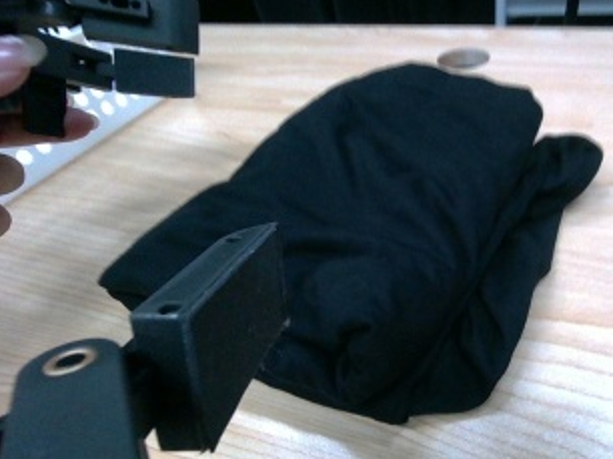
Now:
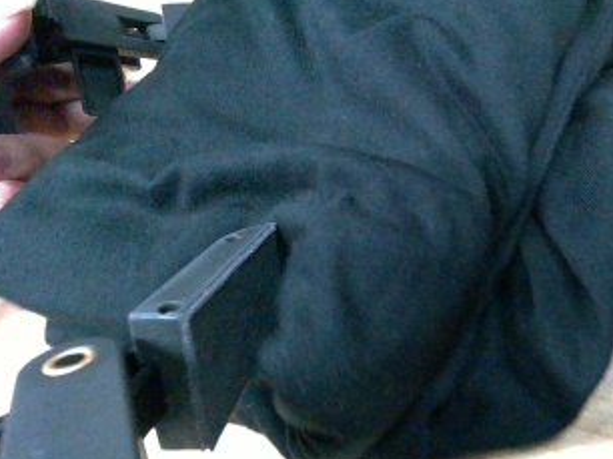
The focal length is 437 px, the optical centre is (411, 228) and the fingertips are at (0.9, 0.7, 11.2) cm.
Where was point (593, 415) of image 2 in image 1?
[496, 400]
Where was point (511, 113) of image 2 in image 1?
[472, 234]
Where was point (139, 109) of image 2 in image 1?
[241, 193]
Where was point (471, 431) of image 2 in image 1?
[431, 402]
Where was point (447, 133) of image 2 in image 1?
[441, 237]
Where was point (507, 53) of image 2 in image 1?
[472, 205]
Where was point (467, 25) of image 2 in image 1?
[453, 187]
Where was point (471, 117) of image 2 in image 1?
[451, 232]
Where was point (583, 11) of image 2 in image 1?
[513, 189]
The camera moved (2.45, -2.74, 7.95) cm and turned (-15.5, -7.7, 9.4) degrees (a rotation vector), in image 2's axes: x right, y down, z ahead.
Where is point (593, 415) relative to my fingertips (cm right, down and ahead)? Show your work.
In image 1: (496, 400)
Lens distortion: small
Without the rotation = (496, 400) rotated by (15.5, 7.7, -9.4) degrees = (569, 258)
Parallax in y = 258 - 415 = -157 px
Pixels from centre = 258 - 228 = 30 px
Depth = (focal length * move down - pixels from centre * move ahead) / parallax = (437 * (-2.74) - 30 * 7.95) / (-157) = (-1197.38 - 238.5) / (-157) = -1435.88 / (-157) = 9.1 cm
Right of the camera = (x - centre x) * depth / focal length = (593 - 411) * 9.1 / 437 = 3.8 cm
Down from the camera = (y - centre y) * depth / focal length = (415 - 228) * 9.1 / 437 = 3.9 cm
From the fingertips = (right, down, depth) - fingertips = (3.8, 3.9, 9.1) - (0.9, 0.7, 11.2) = (2.9, 3.2, -2.1) cm
Would closing now pinch that exact spot? no
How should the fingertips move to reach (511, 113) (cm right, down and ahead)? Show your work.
In image 1: (472, 234)
Lens distortion: small, but the shift is too small to rely on once the turn is undone
Estimated depth: about 10.1 cm
Right of the camera = (x - centre x) * depth / focal length = (511 - 411) * 10.1 / 437 = 2.3 cm
Down from the camera = (y - centre y) * depth / focal length = (113 - 228) * 10.1 / 437 = -2.7 cm
From the fingertips = (right, down, depth) - fingertips = (2.3, -2.7, 10.1) - (0.9, 0.7, 11.2) = (1.4, -3.4, -1.1) cm
Would closing now pinch that exact spot? no
